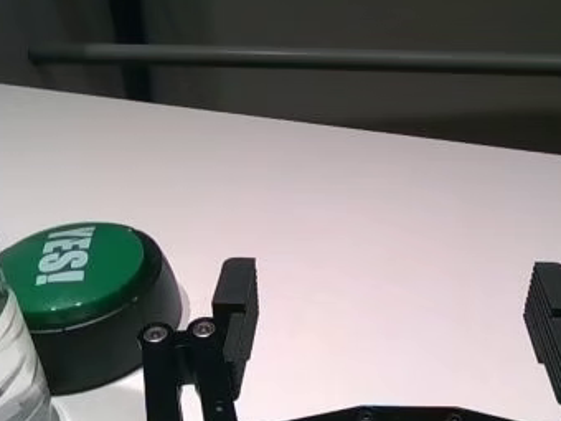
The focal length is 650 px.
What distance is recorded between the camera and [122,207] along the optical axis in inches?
15.87

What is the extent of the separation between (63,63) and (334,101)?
0.370 m

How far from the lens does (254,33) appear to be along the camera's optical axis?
3.138ft

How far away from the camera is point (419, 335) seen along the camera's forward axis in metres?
0.284

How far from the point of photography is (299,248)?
13.83 inches

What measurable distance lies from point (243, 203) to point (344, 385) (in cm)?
16.1

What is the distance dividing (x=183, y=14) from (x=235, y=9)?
0.085m

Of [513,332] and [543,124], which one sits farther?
[543,124]

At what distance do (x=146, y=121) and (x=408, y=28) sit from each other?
19.69 inches

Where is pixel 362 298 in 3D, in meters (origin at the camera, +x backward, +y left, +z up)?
(-0.310, -0.040, -0.042)

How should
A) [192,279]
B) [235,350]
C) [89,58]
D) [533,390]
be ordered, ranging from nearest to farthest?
[235,350], [533,390], [192,279], [89,58]

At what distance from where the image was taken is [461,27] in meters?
0.860

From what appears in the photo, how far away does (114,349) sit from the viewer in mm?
262

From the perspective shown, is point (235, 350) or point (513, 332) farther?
point (513, 332)

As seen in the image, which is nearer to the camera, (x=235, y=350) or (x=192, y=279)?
(x=235, y=350)

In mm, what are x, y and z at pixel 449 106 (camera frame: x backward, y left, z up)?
(-908, -242, 148)

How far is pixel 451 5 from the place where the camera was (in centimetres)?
84.8

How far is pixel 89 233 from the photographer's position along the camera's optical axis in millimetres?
285

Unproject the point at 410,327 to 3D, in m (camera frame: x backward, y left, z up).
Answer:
(-0.289, -0.058, -0.053)

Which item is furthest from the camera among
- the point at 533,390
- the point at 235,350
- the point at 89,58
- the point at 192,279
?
the point at 89,58

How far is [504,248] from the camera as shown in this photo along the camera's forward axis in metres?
0.337

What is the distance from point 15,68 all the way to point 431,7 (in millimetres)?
529

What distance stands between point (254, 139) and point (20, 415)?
28.8 cm
